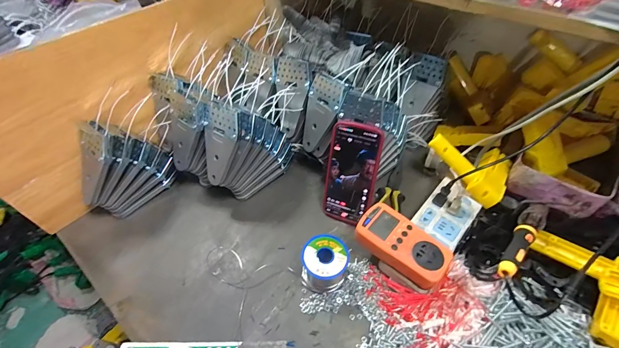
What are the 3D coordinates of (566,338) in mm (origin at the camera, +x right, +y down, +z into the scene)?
(320, 205, 376)

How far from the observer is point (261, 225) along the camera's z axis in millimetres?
540

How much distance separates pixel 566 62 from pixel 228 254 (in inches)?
26.45

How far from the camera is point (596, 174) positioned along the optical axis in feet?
1.82

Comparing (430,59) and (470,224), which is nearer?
(470,224)

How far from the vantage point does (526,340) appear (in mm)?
381

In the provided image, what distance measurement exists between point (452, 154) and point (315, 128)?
23.6 cm

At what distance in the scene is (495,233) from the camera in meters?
0.47

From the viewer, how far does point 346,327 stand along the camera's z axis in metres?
0.42

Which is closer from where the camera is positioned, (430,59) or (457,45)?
(430,59)

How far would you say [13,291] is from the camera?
1278 millimetres

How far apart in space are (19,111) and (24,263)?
1288 millimetres

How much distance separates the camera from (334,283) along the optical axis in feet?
1.48

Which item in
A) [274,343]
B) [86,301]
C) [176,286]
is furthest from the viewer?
[86,301]

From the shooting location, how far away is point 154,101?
53.3cm

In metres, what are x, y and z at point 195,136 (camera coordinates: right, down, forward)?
(-0.184, -0.060, 0.488)

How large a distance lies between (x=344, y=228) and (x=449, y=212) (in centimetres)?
17.4

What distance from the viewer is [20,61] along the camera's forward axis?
0.39 m

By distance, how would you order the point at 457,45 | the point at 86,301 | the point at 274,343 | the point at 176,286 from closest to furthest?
1. the point at 274,343
2. the point at 176,286
3. the point at 457,45
4. the point at 86,301

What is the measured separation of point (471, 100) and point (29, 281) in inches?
71.02

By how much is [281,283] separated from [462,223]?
30.1cm

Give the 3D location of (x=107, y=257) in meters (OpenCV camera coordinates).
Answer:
(-0.339, 0.140, 0.507)

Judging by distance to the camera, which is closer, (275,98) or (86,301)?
(275,98)
